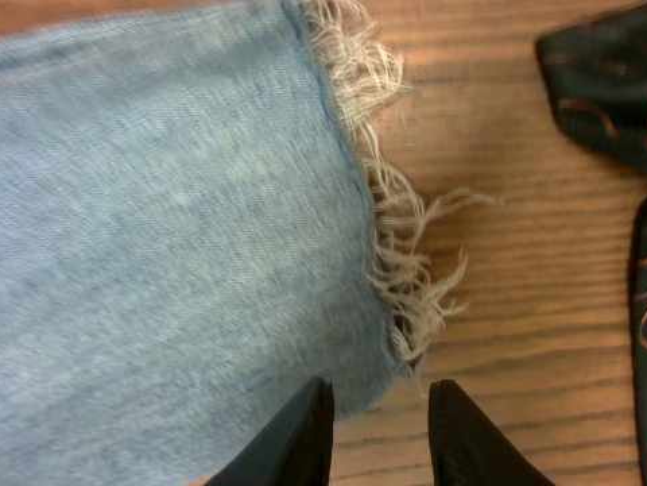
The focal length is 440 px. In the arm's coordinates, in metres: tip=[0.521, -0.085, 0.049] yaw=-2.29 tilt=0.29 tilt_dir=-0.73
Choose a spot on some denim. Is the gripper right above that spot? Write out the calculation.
Denim: at (162, 215)
Going straight down, the gripper lands at: (378, 328)
Offset right in the picture ≈ -0.071 m
Offset up in the picture ≈ 0.037 m
Picture right, in the arm's axes = (cos(yaw), sin(yaw)) = (cos(-2.29), sin(-2.29)) = (-0.659, -0.752)
Picture up, in the arm's axes = (-sin(yaw), cos(yaw)) = (0.752, -0.659)
Move = offset right × picture right + offset up × picture up = -0.071 × (-0.659, -0.752) + 0.037 × (0.752, -0.659) = (0.075, 0.029) m
New position = tip + move = (0.521, -0.085) + (0.075, 0.029) = (0.596, -0.056) m
Distance to move = √(0.075² + 0.029²) = 0.080 m
Lined up (within 0.02 m)? 0.080 ≥ 0.02, so no
